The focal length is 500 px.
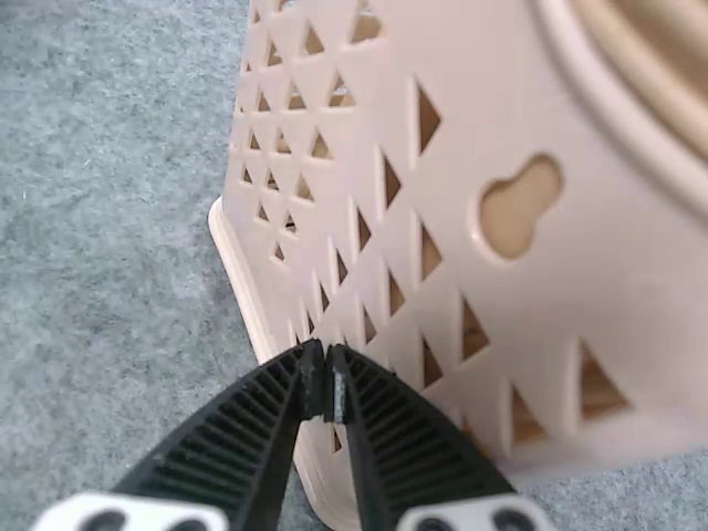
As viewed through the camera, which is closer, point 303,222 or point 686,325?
point 686,325

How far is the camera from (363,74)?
0.326 ft

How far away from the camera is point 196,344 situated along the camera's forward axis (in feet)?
0.612

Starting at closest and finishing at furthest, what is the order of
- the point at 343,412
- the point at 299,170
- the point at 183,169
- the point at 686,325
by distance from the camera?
1. the point at 686,325
2. the point at 343,412
3. the point at 299,170
4. the point at 183,169

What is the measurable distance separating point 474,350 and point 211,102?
0.211 metres

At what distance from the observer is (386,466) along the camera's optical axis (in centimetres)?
8.5

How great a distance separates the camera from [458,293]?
8.8 cm

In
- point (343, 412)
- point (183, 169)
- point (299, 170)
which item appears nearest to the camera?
point (343, 412)

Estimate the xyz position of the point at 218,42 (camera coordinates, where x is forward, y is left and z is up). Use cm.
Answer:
(27.3, 8.0, 12.2)

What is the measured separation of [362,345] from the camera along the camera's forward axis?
12.4 cm

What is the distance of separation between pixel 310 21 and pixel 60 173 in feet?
0.480

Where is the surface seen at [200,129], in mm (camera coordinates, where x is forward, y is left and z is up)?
(239, 78, 65)

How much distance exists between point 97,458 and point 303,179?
0.112m

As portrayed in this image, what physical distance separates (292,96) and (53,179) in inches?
5.10

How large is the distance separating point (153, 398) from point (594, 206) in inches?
6.23

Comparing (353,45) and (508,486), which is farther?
(353,45)

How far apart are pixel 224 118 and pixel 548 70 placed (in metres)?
0.207

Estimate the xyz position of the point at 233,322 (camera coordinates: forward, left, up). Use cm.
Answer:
(19.5, 5.1, -2.2)

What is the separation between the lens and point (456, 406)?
0.313ft

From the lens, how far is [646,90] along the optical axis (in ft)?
0.201

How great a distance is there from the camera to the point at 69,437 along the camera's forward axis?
0.160m

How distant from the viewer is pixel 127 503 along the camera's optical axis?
0.070 meters
